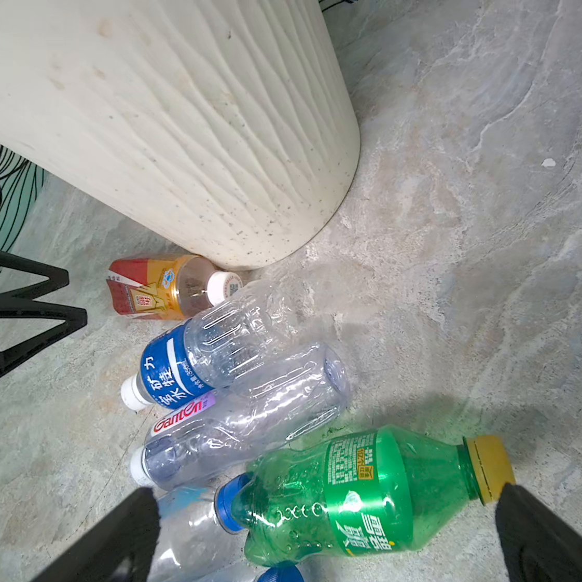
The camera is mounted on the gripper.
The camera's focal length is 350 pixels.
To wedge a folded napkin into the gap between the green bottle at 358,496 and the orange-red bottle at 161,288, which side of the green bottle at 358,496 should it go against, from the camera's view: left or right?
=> Left.
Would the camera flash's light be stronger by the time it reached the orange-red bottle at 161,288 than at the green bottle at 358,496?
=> No.
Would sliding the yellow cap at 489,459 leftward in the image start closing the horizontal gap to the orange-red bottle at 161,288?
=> Yes.
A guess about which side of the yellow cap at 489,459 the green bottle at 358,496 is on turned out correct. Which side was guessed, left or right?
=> Left.
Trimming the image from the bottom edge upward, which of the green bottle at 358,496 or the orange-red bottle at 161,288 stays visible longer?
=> The orange-red bottle.
